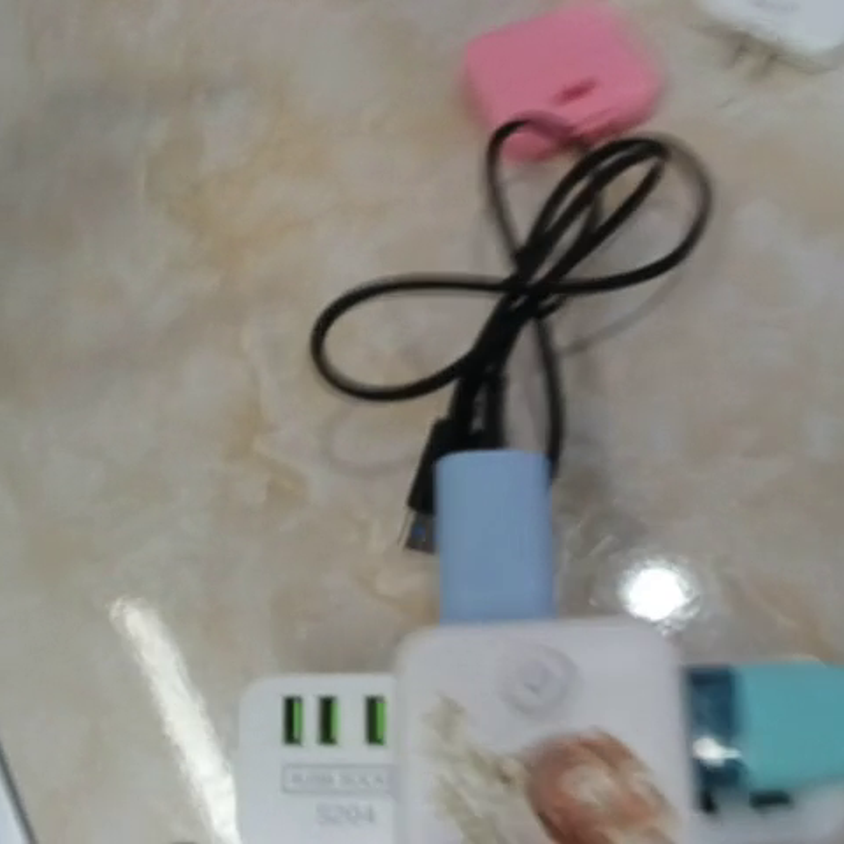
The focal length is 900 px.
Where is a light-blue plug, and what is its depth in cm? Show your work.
Position in the image: (496, 537)
Endpoints: (435, 538), (550, 533)
Span in pixels = sqrt((550 - 435)^2 + (538 - 533)^2) = 115 px
Real span ≈ 2.6 cm
Distance from the camera = focal length * real span / span in pixels = 900 * 2.6 / 115 = 20.3 cm
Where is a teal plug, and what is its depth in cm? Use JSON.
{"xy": [790, 730], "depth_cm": 17.9}
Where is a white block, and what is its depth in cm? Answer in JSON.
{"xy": [535, 739], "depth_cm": 16.1}
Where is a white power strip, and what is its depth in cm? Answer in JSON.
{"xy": [315, 756], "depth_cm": 21.5}
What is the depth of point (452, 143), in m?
0.317
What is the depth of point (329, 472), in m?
0.272
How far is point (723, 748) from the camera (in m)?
0.177
